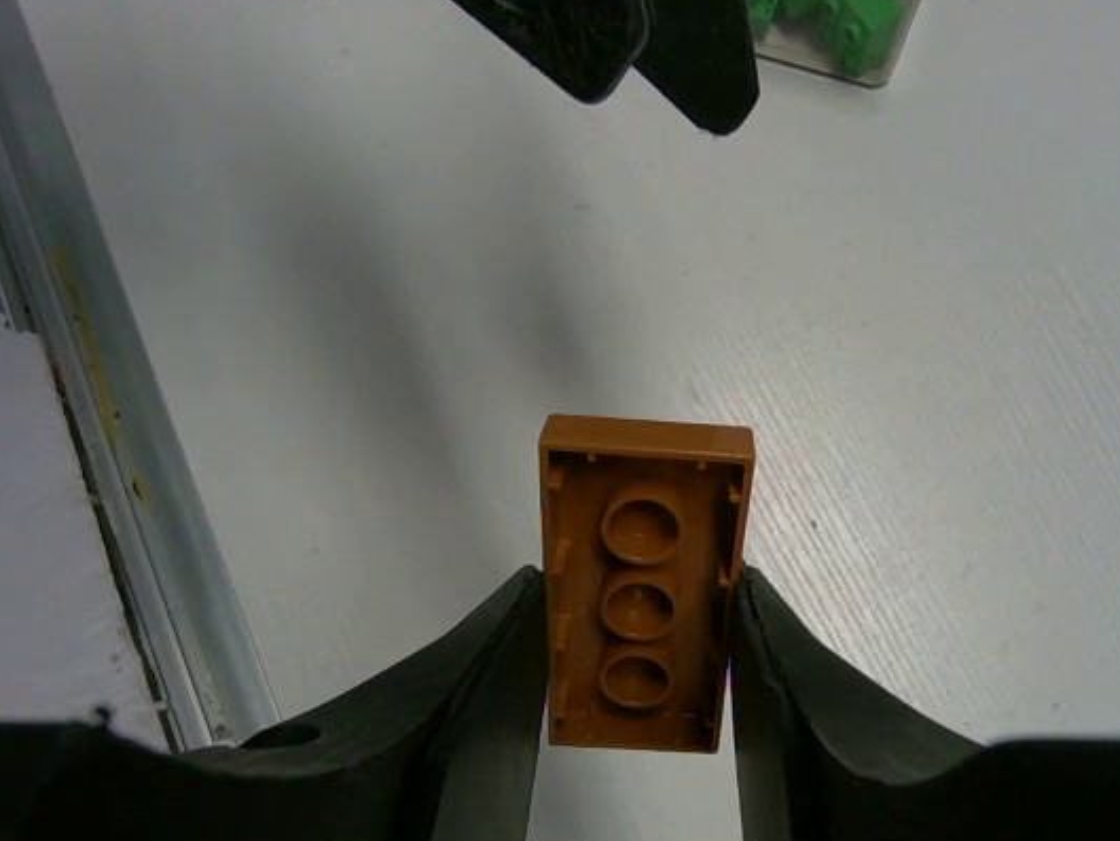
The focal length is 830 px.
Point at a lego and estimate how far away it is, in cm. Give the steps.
Position in the image: (644, 498)
Edge pixels: (545, 578), (731, 589)
Size in the image = √((731 - 545)² + (589 - 578)²) = 186 px
Physical size ≈ 3.0 cm
Depth = focal length × physical size / size in the image = 830 × 3.0 / 186 = 13.4 cm
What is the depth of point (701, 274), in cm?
37.5
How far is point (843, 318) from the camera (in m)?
0.371
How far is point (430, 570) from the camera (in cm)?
34.4
